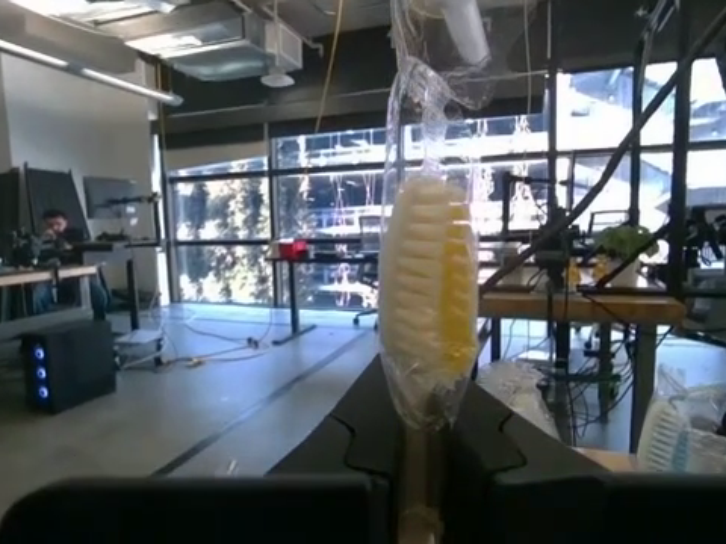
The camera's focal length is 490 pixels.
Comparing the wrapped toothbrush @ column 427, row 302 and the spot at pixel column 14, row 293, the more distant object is the spot at pixel column 14, row 293.
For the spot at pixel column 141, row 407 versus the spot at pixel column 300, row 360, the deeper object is the spot at pixel column 300, row 360.
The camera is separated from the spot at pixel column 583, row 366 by 2.84 m.
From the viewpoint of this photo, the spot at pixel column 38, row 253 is 3.24 m away.
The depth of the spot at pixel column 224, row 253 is 5.24 m.
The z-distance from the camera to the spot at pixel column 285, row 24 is 4.62 m.
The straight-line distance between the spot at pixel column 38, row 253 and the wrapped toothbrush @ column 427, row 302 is 3.84 m.
